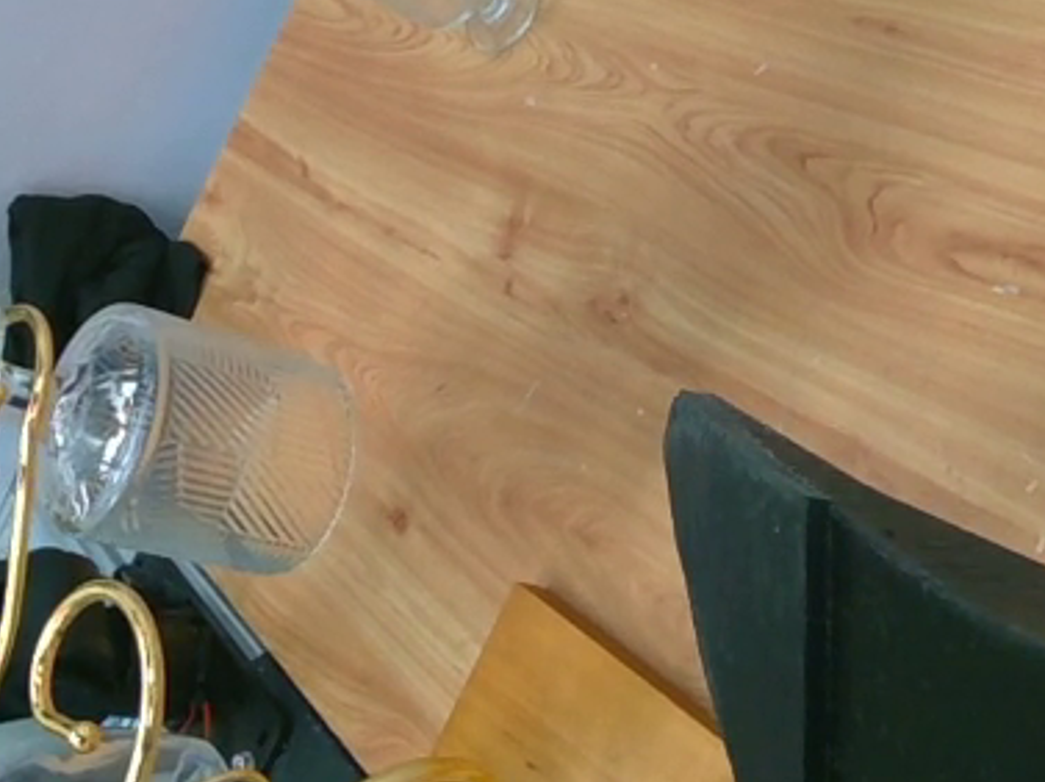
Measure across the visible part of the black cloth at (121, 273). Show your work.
Actual span ≈ 14.4 cm
Edge pixels: (12, 273), (206, 273)
Span in the image = 206 - 12 = 194 px
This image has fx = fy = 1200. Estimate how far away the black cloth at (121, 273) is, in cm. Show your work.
Depth = focal length × actual span / span in the image = 1200 × 14.4 / 194 = 89.1 cm
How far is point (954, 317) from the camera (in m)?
0.468
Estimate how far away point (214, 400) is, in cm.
33.7
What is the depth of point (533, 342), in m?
0.625
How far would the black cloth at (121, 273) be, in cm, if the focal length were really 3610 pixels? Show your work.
Depth = focal length × actual span / span in the image = 3610 × 14.4 / 194 = 268.0 cm
